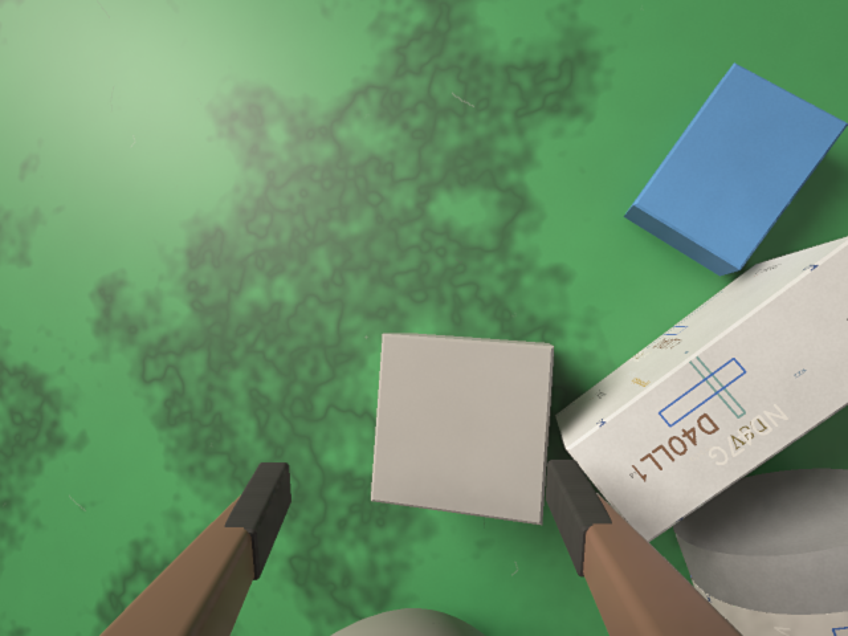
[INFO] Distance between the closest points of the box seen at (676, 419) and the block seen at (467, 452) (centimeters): 0.4
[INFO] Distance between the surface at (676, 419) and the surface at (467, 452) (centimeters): 5.8
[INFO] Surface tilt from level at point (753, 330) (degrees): 0
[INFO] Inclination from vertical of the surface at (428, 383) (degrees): 90
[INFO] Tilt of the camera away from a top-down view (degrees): 11
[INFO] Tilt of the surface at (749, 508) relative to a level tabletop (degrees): 90
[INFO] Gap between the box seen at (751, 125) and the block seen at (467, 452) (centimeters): 5.5
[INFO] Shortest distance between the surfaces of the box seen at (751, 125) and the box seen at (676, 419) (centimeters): 0.4
